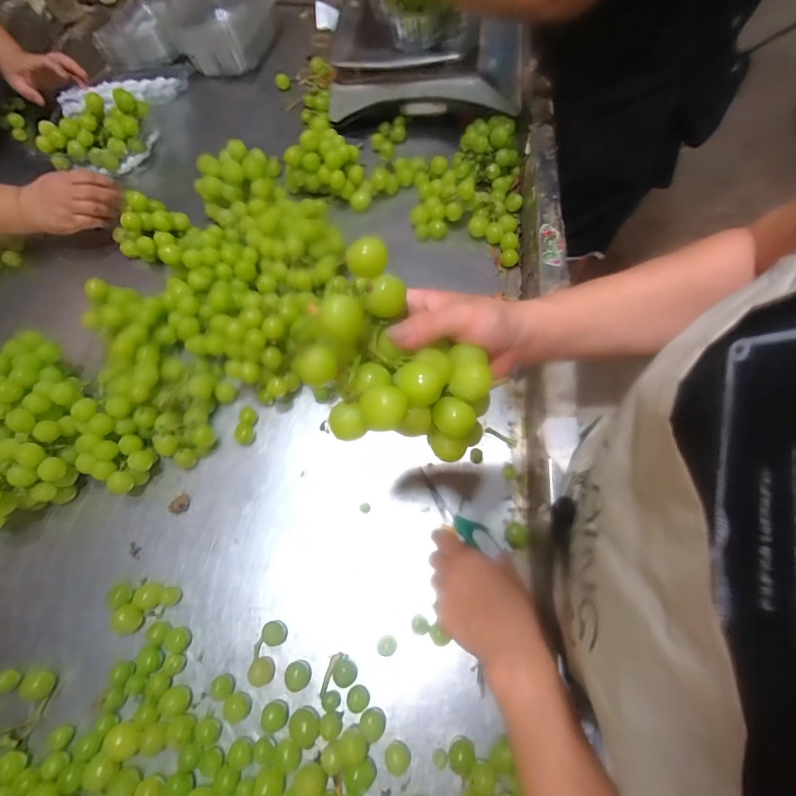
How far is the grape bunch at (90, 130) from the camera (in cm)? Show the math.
Edge pixels: (33, 140), (145, 140)
Physical size: about 18.9 cm
Size in pixels = 145 - 33 = 112 px
Focal length: about 410 px
Distance from the camera = focal length * physical size / size in pixels = 410 * 18.9 / 112 = 69.2 cm
